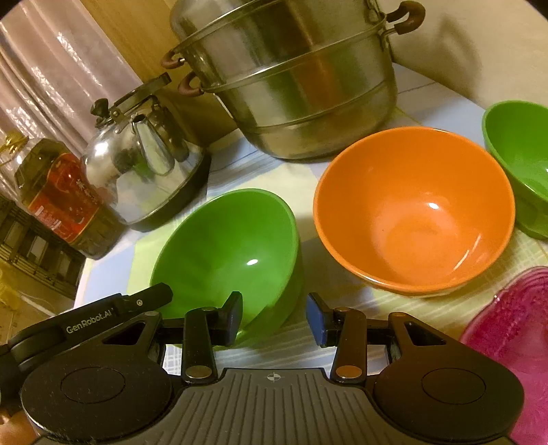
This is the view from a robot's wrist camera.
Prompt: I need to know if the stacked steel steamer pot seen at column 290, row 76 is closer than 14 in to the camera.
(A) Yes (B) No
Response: A

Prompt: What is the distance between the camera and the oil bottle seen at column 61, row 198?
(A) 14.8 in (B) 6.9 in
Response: A

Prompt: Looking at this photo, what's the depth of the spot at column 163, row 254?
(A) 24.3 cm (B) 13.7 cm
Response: A

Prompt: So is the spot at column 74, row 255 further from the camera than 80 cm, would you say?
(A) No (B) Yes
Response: B

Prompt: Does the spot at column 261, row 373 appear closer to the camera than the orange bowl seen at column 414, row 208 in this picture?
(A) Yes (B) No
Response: A

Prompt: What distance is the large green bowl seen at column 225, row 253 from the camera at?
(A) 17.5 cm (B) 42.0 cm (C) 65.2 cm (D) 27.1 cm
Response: D

